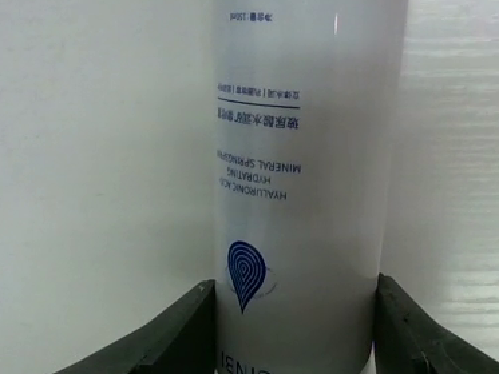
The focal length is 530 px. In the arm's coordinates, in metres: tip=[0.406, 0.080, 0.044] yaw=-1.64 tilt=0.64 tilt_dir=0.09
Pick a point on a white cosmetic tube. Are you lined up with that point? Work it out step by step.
White cosmetic tube: pixel (300, 151)
Spot straight below the gripper: (297, 289)
Gap right in the image ≈ 0.007 m
Gap up in the image ≈ 0.043 m
Image right, in the arm's axes = (cos(yaw), sin(yaw)) = (cos(-1.64), sin(-1.64)) = (-0.069, -0.998)
Image up, in the arm's axes = (-sin(yaw), cos(yaw)) = (0.998, -0.069)
Move = gap right · image right + gap up · image up = 0.007 · (-0.069, -0.998) + 0.043 · (0.998, -0.069) = (0.042, -0.010) m
Target = tip + move = (0.406, 0.080) + (0.042, -0.010) = (0.448, 0.070) m
Length of the move = √(0.042² + (-0.010)²) = 0.043 m
Lined up (within 0.02 m)? 0.043 ≥ 0.02, so no
